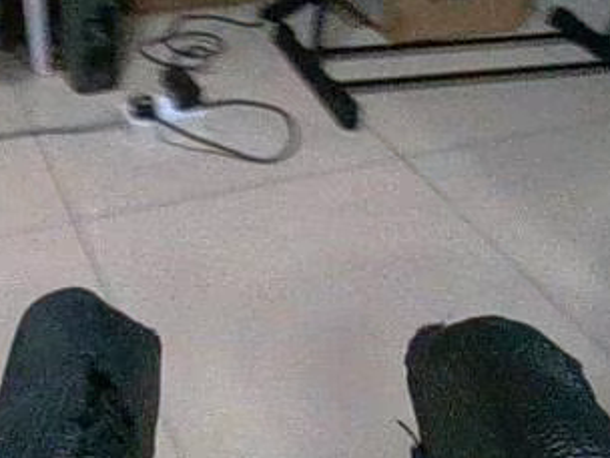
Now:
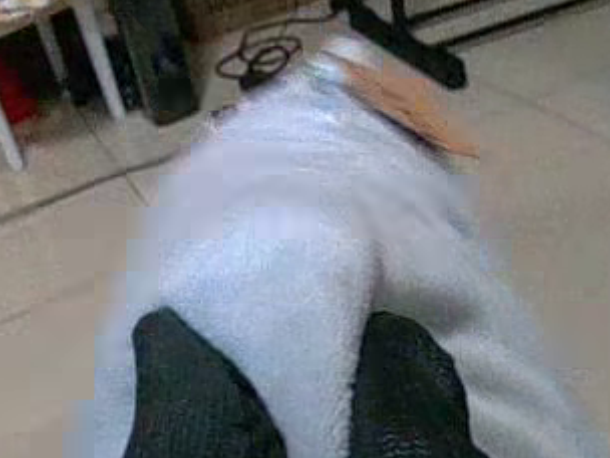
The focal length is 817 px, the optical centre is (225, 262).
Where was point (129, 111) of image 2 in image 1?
[51, 70]
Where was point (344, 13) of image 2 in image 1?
[269, 24]
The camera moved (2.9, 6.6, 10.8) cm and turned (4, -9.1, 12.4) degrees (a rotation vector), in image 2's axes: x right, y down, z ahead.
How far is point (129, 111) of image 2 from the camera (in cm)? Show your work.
Match in image 1: (51, 70)
Lens distortion: small
Corrected for the turn = (51, 70) rotated by (-4, 9.1, -12.4) degrees = (154, 159)
Disparity in y = 159 - 111 = 48 px
Pixels from centre = 159 - 262 = -103 px
Depth = (focal length × move down - pixels from centre × move ahead) / disparity = (817 × 6.6 - (-103) × 10.8) / 48 = (5392.2 - (-1112.4)) / 48 = 6504.6 / 48 = 135.5 cm
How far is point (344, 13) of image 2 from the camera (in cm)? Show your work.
Match in image 1: (269, 24)
Lens distortion: small
Corrected for the turn = (269, 24) rotated by (-4, 9.1, -12.4) degrees = (352, 63)
Disparity in y = 63 - 13 = 50 px
Pixels from centre = 63 - 262 = -199 px
Depth = (focal length × move down - pixels from centre × move ahead) / disparity = (817 × 6.6 - (-199) × 10.8) / 50 = (5392.2 - (-2149.2)) / 50 = 7541.4 / 50 = 150.8 cm
